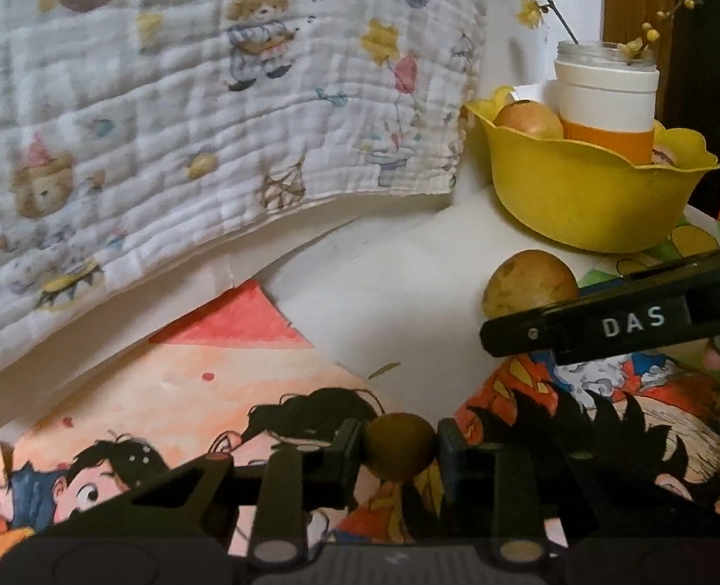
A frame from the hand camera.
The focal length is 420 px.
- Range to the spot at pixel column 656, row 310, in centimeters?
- 10.1 centimeters, roughly.
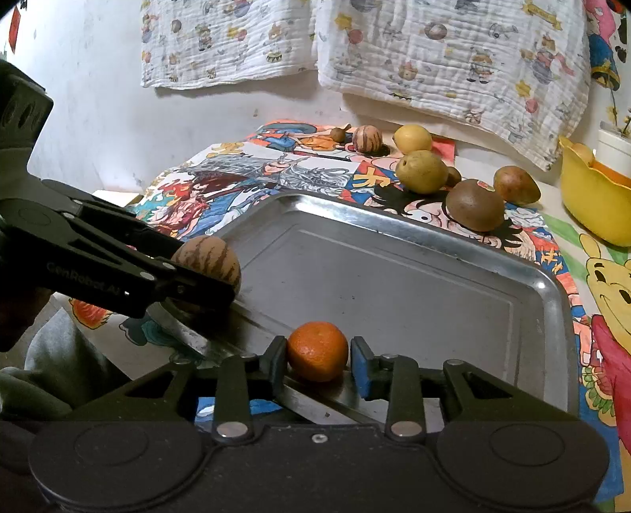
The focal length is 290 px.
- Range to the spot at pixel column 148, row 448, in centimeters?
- 4.2 centimeters, roughly.
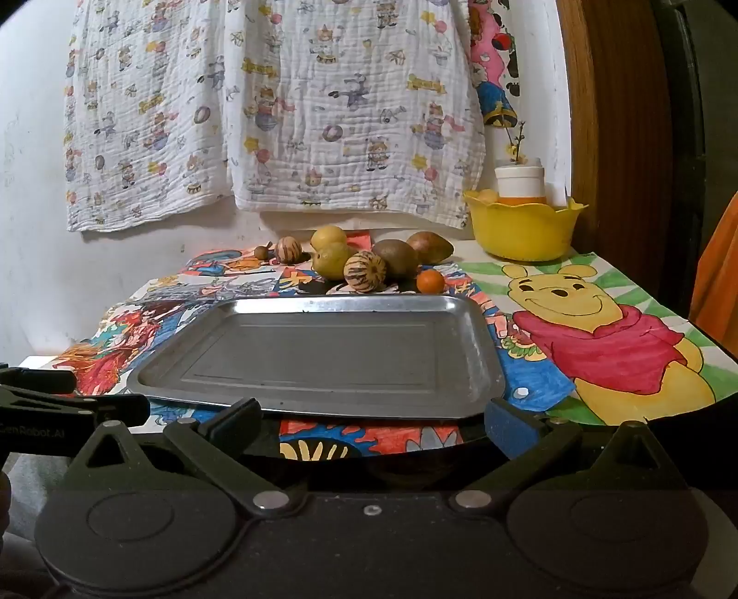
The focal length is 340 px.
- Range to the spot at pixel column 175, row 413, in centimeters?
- 22.6 centimeters, roughly.
